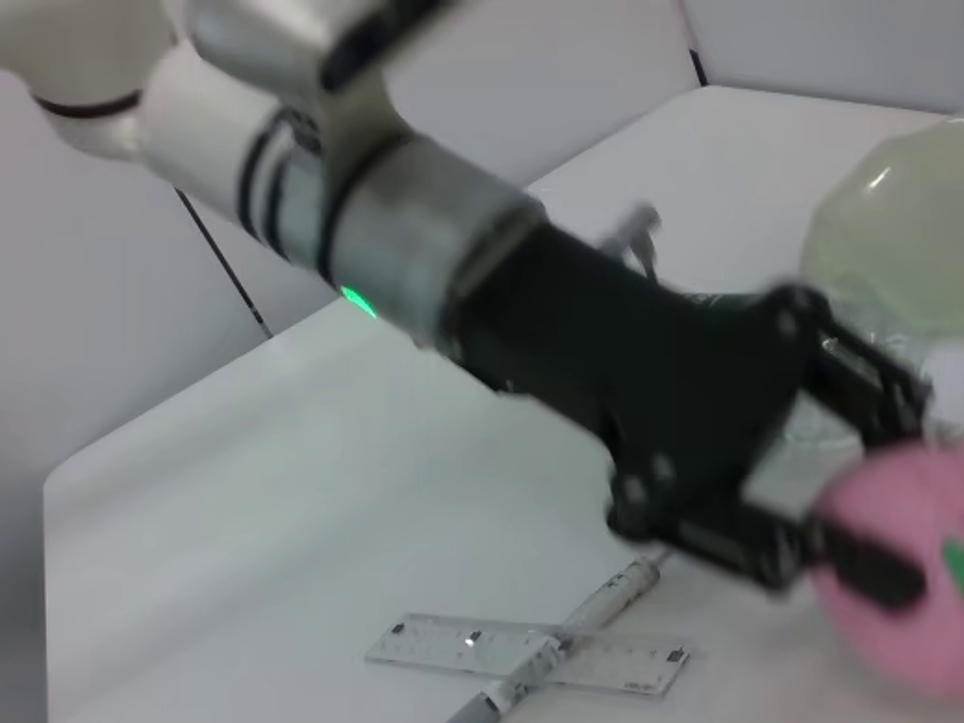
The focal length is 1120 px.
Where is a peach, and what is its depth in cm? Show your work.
Position in the image: (931, 581)
Endpoints: (922, 447), (922, 688)
Size in the image = 688 − 447 = 241 px
Physical size ≈ 6.4 cm
Distance = focal length × physical size / size in the image = 1120 × 6.4 / 241 = 29.7 cm
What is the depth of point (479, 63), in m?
0.870
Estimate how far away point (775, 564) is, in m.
0.301
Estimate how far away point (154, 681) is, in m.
0.539
